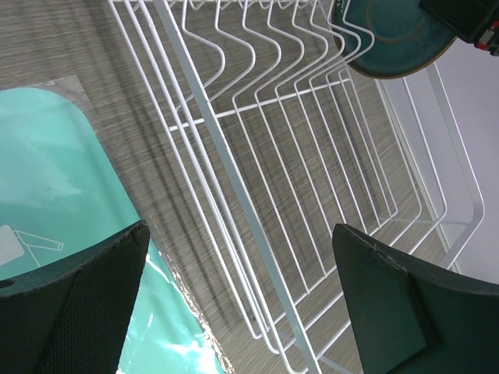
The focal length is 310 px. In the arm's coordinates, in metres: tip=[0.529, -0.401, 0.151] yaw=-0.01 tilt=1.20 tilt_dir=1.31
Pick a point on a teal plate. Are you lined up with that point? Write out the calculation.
Teal plate: at (411, 39)
Going straight down, the gripper lands at: (159, 243)
Gap right in the picture ≈ 0.199 m
Gap up in the picture ≈ 0.200 m
Picture right, in the arm's axes = (cos(yaw), sin(yaw)) = (cos(-0.01), sin(-0.01)) = (1.000, -0.010)
Picture up, in the arm's axes = (-sin(yaw), cos(yaw)) = (0.010, 1.000)
Move = gap right * picture right + gap up * picture up = 0.199 * (1.000, -0.010) + 0.200 * (0.010, 1.000) = (0.201, 0.198) m
Target = tip + move = (0.529, -0.401) + (0.201, 0.198) = (0.730, -0.203) m
Distance to move = sqrt(0.201^2 + 0.198^2) = 0.282 m
Lined up (within 0.02 m)? 0.282 >= 0.02, so no
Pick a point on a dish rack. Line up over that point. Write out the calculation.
Dish rack: at (306, 85)
Going straight down, the gripper lands at: (159, 243)
Gap right in the picture ≈ 0.170 m
Gap up in the picture ≈ 0.203 m
Picture right, in the arm's axes = (cos(yaw), sin(yaw)) = (cos(-0.01), sin(-0.01)) = (1.000, -0.010)
Picture up, in the arm's axes = (-sin(yaw), cos(yaw)) = (0.010, 1.000)
Move = gap right * picture right + gap up * picture up = 0.170 * (1.000, -0.010) + 0.203 * (0.010, 1.000) = (0.172, 0.201) m
Target = tip + move = (0.529, -0.401) + (0.172, 0.201) = (0.701, -0.200) m
Distance to move = sqrt(0.172^2 + 0.201^2) = 0.265 m
Lined up before moving (within 0.02 m)? 0.265 >= 0.02, so no
